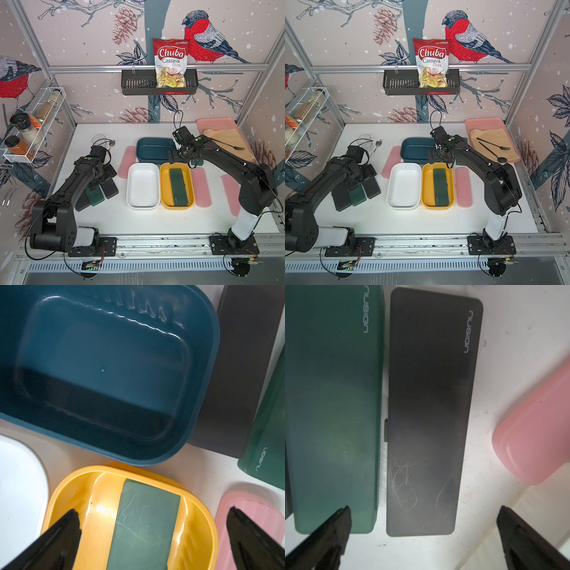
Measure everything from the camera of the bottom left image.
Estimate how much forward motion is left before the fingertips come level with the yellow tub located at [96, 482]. About 9.4 centimeters
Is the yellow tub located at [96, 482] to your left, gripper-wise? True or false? True
